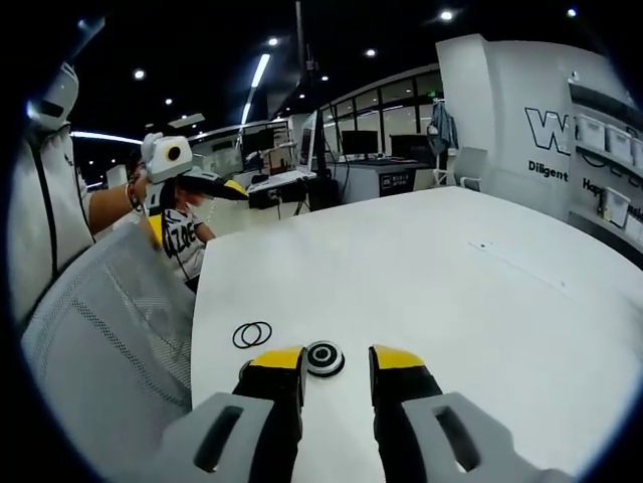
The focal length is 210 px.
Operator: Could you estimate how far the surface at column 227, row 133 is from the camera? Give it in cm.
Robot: ~443.0 centimeters
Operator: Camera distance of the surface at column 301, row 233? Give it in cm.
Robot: ~55.0 centimeters
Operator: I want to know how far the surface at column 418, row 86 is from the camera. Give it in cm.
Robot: ~260.8 centimeters
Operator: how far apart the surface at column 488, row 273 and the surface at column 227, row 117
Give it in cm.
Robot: ~570.5 centimeters
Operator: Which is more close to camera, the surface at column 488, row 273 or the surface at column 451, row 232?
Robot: the surface at column 488, row 273
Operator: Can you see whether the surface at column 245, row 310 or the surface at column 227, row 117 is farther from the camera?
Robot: the surface at column 227, row 117
